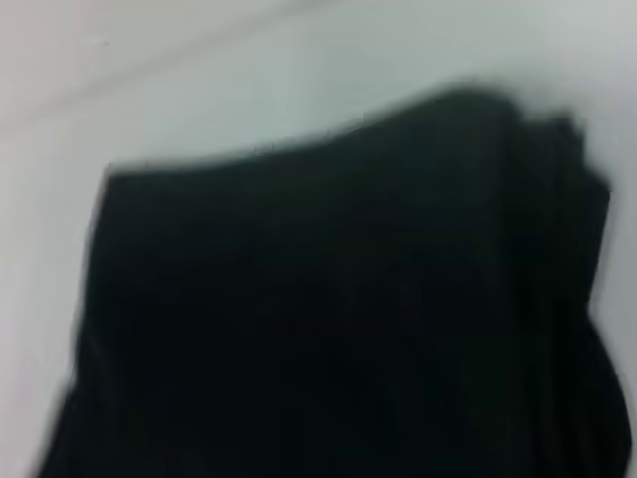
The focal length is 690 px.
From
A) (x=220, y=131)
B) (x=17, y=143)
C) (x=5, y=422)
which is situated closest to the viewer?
(x=220, y=131)

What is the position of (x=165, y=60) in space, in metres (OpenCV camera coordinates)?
(-0.087, -0.101, 0.395)

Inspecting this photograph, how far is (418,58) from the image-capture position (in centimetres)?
29.8

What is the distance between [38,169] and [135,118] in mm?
87

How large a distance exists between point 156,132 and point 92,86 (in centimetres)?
7.3

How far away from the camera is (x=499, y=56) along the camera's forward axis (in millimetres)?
276

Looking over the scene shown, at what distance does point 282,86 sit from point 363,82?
4.7 centimetres

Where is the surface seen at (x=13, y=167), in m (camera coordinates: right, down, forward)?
(-0.199, -0.047, 0.458)

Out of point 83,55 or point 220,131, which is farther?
point 83,55

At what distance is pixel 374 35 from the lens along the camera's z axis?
1.027 ft

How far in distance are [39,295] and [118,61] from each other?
14.7 centimetres

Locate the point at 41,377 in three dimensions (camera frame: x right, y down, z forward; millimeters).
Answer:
(-156, 78, 394)

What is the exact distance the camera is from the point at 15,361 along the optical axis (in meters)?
0.41

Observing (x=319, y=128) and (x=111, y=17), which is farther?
(x=111, y=17)

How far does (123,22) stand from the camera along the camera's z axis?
42.5 centimetres

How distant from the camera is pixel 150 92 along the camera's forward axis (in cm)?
39.7

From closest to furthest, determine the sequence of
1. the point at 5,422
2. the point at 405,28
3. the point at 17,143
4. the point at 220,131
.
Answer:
1. the point at 405,28
2. the point at 220,131
3. the point at 5,422
4. the point at 17,143

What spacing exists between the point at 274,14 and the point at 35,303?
21.9 cm

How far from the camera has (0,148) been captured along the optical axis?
47.2 centimetres

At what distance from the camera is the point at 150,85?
0.40 meters

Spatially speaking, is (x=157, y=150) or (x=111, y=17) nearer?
(x=157, y=150)

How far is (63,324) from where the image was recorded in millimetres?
394

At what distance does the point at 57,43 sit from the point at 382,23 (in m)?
0.25
